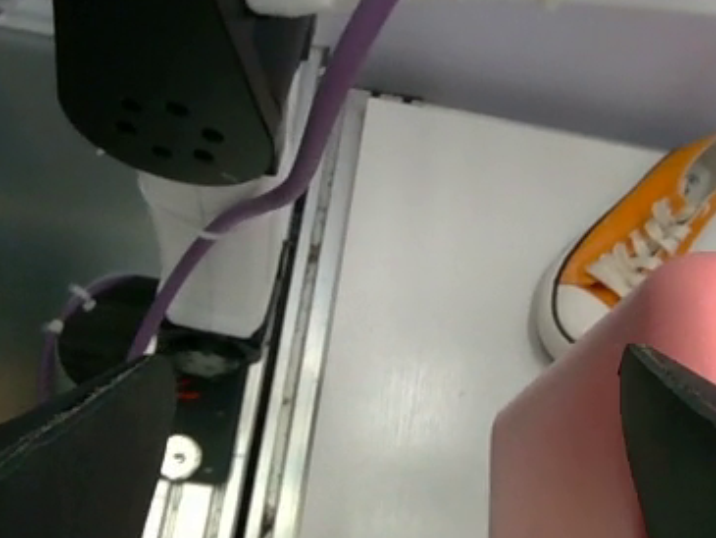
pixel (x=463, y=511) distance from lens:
22.1in
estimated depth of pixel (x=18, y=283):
23.5in
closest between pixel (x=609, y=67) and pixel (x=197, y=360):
Pixel (x=197, y=360)
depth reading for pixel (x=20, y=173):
24.8in
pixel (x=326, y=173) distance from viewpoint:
26.0in
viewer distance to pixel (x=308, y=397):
23.0in
